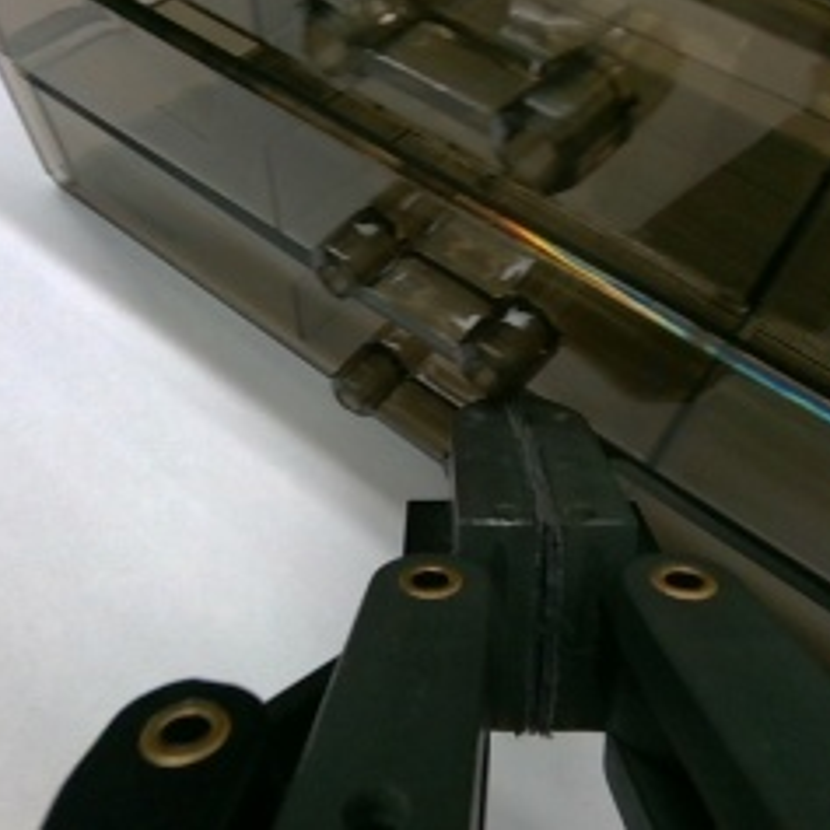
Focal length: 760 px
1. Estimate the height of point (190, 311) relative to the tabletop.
0.000 m
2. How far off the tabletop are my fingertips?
0.036 m
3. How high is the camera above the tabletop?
0.134 m
